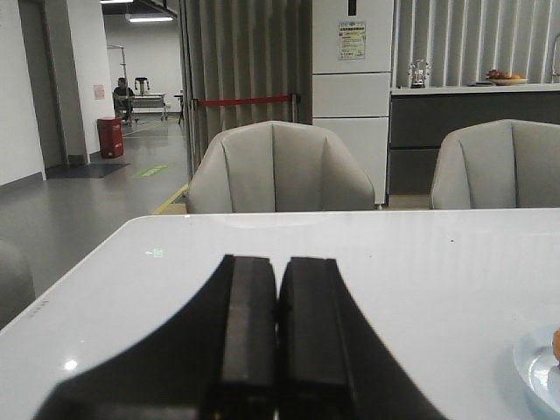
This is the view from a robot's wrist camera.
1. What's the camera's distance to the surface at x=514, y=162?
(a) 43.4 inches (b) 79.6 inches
(a)
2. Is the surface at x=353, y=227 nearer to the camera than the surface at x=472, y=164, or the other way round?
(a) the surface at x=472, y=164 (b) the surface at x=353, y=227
(b)
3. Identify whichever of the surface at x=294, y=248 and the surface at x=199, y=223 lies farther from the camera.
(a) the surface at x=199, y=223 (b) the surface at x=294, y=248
(a)
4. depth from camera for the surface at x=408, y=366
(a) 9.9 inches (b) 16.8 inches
(b)
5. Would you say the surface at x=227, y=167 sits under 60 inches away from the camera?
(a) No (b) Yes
(b)
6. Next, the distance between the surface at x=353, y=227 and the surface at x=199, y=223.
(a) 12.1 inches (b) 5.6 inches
(a)
